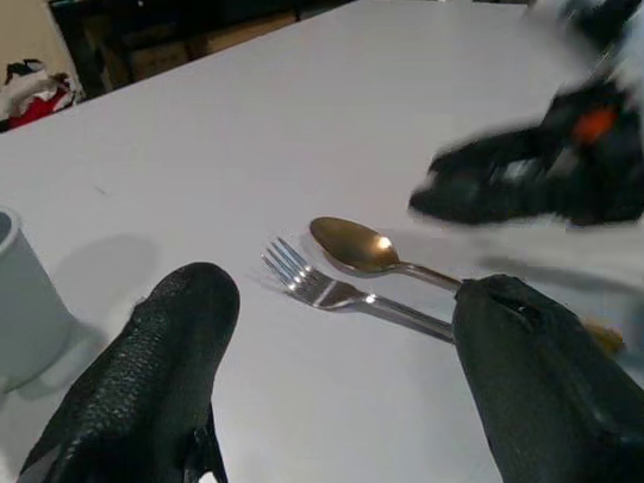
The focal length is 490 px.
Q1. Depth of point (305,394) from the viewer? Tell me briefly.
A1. Point (305,394) is at a depth of 24.4 centimetres.

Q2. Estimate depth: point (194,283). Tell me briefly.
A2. The camera sees point (194,283) at a depth of 8.7 centimetres.

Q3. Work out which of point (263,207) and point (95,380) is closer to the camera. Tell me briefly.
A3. Depth-wise, of point (263,207) and point (95,380), the nearer is point (95,380).

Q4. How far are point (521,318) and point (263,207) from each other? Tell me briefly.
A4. From point (521,318) to point (263,207) it is 31.9 centimetres.

